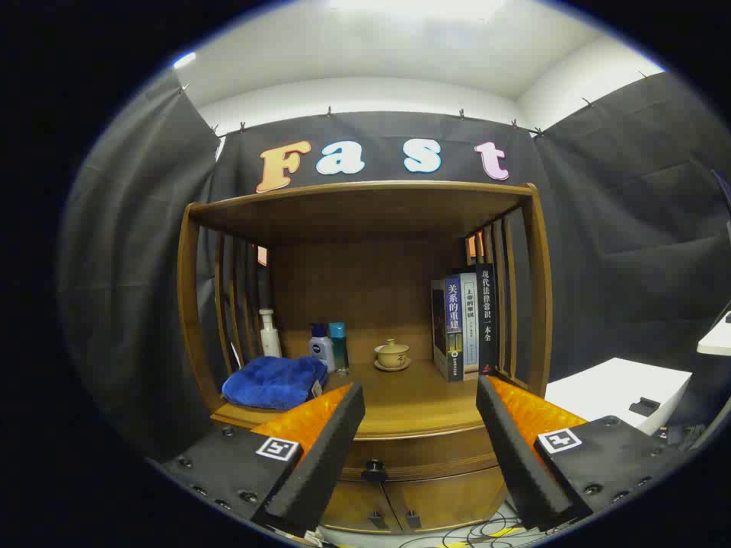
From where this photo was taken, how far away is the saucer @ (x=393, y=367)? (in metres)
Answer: Looks like 0.556 metres.
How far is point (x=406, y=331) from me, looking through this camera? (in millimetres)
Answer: I'd say 655 millimetres.
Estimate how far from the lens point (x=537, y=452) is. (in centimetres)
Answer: Maybe 4.9 centimetres.
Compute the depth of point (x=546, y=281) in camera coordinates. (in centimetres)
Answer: It's roughly 28.0 centimetres from the lens.
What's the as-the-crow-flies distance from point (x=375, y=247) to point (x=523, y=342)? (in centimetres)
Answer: Approximately 84.0 centimetres.
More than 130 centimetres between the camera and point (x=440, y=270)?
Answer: no
